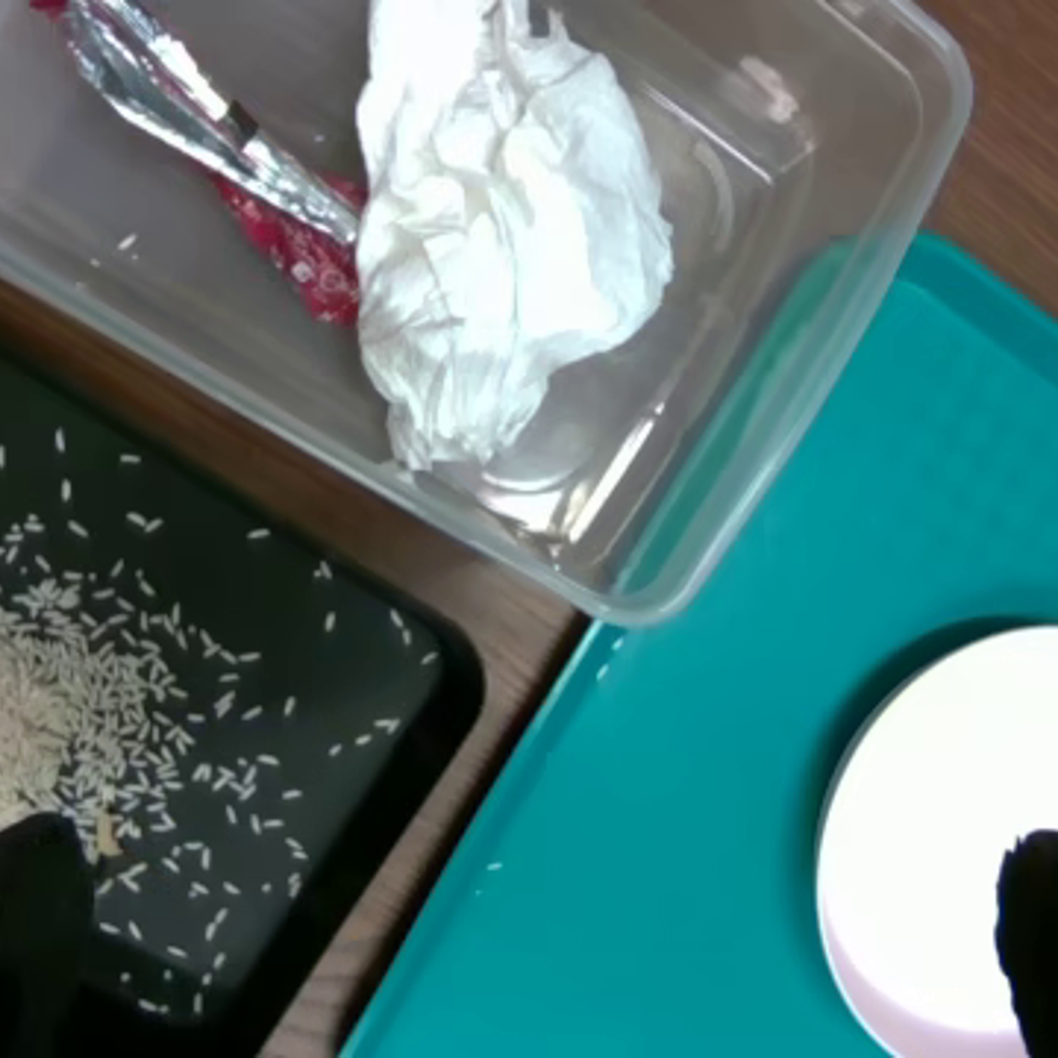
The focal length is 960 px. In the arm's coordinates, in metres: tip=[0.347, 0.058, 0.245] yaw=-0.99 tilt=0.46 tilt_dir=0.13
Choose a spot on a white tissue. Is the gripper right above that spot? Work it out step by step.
White tissue: pixel (518, 233)
Spot straight below the gripper: (403, 593)
Offset right in the image ≈ 0.032 m
Offset up in the image ≈ 0.116 m
Image right, in the arm's axes = (cos(yaw), sin(yaw)) = (cos(-0.99), sin(-0.99)) = (0.549, -0.836)
Image up, in the arm's axes = (-sin(yaw), cos(yaw)) = (0.836, 0.549)
Move = offset right × image right + offset up × image up = 0.032 × (0.549, -0.836) + 0.116 × (0.836, 0.549) = (0.115, 0.037) m
New position = tip + move = (0.347, 0.058) + (0.115, 0.037) = (0.462, 0.095) m
Length of the move = √(0.115² + 0.037²) = 0.121 m
Lined up (within 0.02 m)? 0.121 ≥ 0.02, so no
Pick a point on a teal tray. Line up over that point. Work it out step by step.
Teal tray: pixel (1000, 498)
Spot straight below the gripper: (403, 593)
Offset right in the image ≈ 0.238 m
Offset up in the image ≈ 0.035 m
Image right, in the arm's axes = (cos(yaw), sin(yaw)) = (cos(-0.99), sin(-0.99)) = (0.549, -0.836)
Image up, in the arm's axes = (-sin(yaw), cos(yaw)) = (0.836, 0.549)
Move = offset right × image right + offset up × image up = 0.238 × (0.549, -0.836) + 0.035 × (0.836, 0.549) = (0.160, -0.180) m
New position = tip + move = (0.347, 0.058) + (0.160, -0.180) = (0.507, -0.122) m
Length of the move = √(0.160² + (-0.180)²) = 0.241 m
Lined up before moving (within 0.02 m)? 0.241 ≥ 0.02, so no
